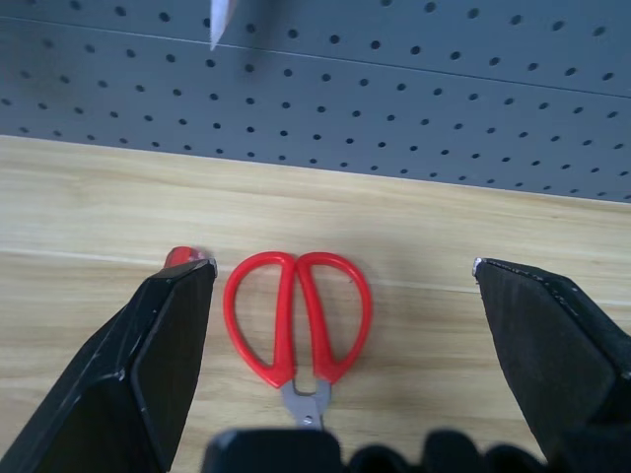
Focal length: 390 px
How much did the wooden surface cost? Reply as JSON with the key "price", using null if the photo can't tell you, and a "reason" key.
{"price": null, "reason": "The photo doesn't show what the wooden surface cost."}

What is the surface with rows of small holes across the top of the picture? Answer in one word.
Pegboard

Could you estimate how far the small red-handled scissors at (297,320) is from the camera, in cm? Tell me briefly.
Looking through the camera, the small red-handled scissors at (297,320) is about 22.7 cm away.

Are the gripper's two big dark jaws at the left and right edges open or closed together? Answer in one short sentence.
The jaws are open, with a wide gap between them.

